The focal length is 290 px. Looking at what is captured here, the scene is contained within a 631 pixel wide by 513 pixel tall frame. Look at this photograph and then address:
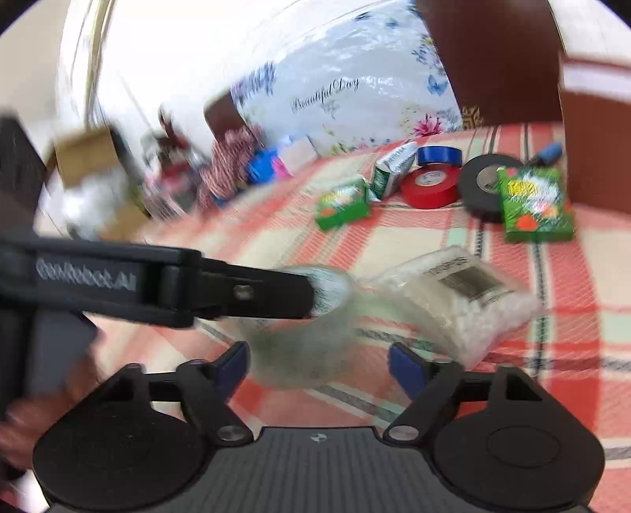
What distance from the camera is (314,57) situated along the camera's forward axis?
1.562 feet

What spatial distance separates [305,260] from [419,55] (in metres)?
0.42

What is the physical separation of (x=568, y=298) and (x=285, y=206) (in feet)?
1.35

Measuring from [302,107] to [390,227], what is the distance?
0.45 meters

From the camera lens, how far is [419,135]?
0.50m

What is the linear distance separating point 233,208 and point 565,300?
0.61 meters

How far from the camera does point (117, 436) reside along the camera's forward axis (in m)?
0.04

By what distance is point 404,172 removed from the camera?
12.78 inches

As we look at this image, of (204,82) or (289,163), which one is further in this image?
(204,82)

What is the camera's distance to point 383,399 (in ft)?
0.52

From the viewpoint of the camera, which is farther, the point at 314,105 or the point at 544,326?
the point at 314,105

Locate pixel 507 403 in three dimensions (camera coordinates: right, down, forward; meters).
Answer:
(0.048, 0.033, 0.059)

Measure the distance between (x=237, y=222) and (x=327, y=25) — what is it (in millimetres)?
445

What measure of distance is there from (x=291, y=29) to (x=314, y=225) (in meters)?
0.48

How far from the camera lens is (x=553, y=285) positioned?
0.15 meters

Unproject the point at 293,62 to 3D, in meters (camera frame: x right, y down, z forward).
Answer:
(-0.060, -0.458, 0.505)

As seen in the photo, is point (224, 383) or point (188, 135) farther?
point (188, 135)

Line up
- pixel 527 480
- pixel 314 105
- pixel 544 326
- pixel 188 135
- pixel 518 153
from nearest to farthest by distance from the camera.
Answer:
1. pixel 527 480
2. pixel 544 326
3. pixel 518 153
4. pixel 314 105
5. pixel 188 135

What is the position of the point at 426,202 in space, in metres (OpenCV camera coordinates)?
(0.110, -0.076, 0.284)

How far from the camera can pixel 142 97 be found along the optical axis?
835 mm

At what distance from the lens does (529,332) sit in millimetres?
141

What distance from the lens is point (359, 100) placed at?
50.7cm

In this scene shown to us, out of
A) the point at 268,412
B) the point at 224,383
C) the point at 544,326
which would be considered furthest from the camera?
the point at 268,412
